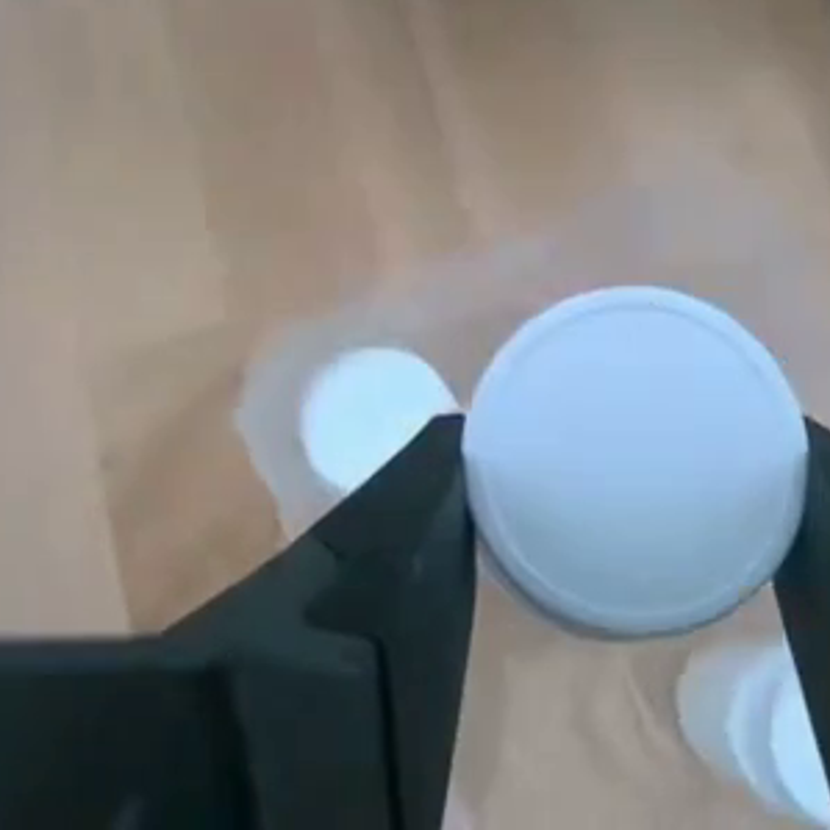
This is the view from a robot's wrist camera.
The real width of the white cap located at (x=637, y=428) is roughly 3.4 centimetres.
